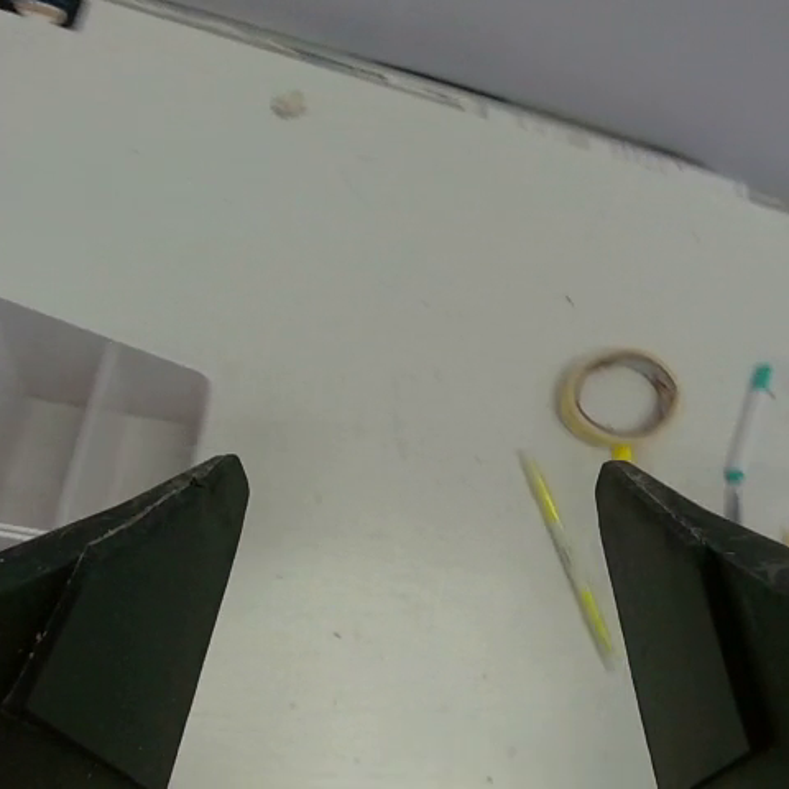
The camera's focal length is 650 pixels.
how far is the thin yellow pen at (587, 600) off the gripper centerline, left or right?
10.2 centimetres to the right.
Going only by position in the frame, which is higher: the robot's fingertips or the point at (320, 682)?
The robot's fingertips.
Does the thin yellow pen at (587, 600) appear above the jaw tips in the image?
No.
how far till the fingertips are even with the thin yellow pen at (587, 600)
8.8 centimetres.
